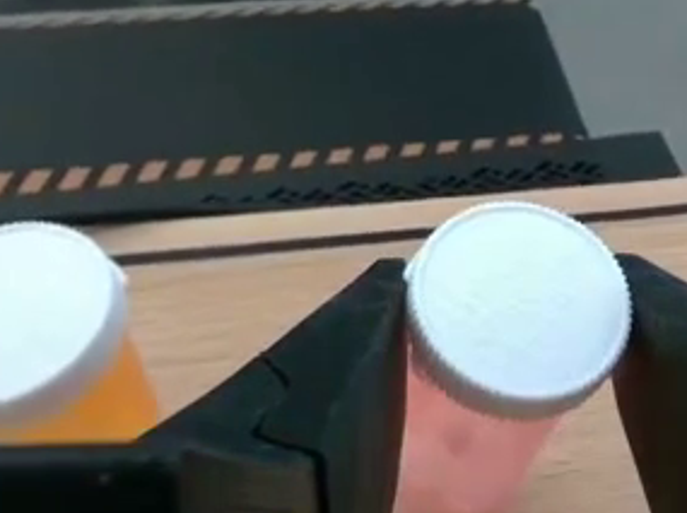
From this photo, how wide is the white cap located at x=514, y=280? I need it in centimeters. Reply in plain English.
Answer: The white cap located at x=514, y=280 measures 2.5 cm across.
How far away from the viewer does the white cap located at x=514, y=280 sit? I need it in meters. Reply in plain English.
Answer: From where the picture was taken, the white cap located at x=514, y=280 is about 0.089 m away.
